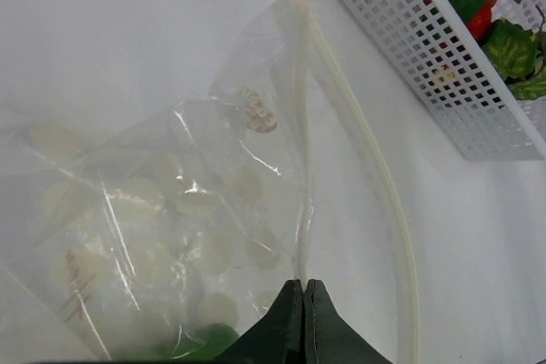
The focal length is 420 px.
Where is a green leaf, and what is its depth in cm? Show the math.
Location: (510, 48)
Opposite edges: (487, 40), (534, 63)
Span in the image = √((534 − 487)² + (63 − 40)²) = 52 px
Real span ≈ 5.2 cm
Depth = focal length × real span ÷ span in the image = 420 × 5.2 ÷ 52 = 42.0 cm
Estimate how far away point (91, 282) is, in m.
0.244
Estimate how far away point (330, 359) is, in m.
0.079
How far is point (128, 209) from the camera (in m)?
0.262
